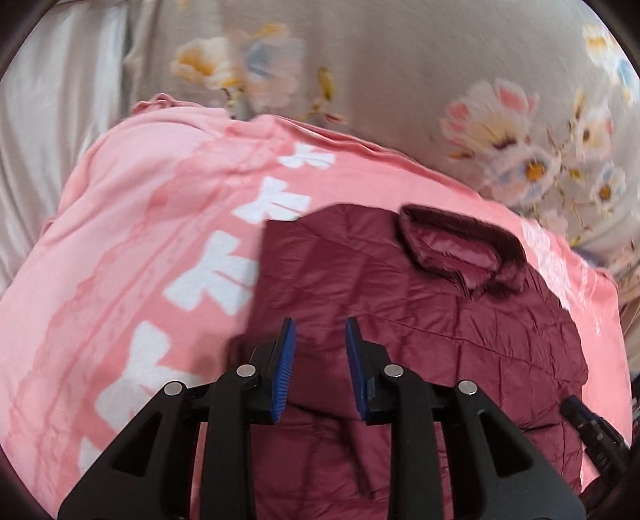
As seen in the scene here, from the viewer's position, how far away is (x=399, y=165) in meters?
0.458

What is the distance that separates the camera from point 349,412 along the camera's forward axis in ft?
0.558

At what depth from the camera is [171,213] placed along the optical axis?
0.301 metres

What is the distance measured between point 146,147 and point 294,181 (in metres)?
0.266

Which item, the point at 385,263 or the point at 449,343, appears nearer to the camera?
the point at 449,343

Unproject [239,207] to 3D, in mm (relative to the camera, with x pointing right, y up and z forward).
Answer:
(-114, 74, 333)

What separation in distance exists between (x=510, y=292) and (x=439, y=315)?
0.182 metres

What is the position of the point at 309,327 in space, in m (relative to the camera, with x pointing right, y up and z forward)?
(-0.009, -0.060, 0.212)

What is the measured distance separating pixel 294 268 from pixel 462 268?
0.760 feet

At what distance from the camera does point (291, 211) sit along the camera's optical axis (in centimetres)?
35.1

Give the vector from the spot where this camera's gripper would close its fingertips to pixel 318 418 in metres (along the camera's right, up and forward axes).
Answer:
(-0.001, -0.090, 0.033)

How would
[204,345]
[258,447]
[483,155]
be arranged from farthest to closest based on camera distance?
[483,155] > [204,345] > [258,447]

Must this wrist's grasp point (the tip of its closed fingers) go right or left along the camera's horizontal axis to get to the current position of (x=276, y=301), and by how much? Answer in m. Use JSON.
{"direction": "left", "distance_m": 0.041}

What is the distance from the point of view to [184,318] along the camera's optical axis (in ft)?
0.698

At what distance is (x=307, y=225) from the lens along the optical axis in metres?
0.316

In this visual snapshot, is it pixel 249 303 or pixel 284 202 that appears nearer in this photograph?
pixel 249 303

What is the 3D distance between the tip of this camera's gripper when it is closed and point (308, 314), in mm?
86

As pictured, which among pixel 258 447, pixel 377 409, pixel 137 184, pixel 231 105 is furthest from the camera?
pixel 231 105

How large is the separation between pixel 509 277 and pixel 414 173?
0.928 ft

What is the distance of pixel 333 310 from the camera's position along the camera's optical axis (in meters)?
0.219

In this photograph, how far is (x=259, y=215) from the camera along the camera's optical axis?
13.06 inches

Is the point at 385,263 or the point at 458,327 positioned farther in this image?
the point at 385,263

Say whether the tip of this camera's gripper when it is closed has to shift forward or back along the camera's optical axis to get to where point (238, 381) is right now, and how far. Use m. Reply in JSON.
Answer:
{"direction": "back", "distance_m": 0.062}

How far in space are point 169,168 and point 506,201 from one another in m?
0.696

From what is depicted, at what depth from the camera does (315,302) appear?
0.733 feet

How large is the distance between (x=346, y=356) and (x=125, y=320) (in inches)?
8.94

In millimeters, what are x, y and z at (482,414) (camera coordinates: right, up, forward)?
(49, -47, 51)
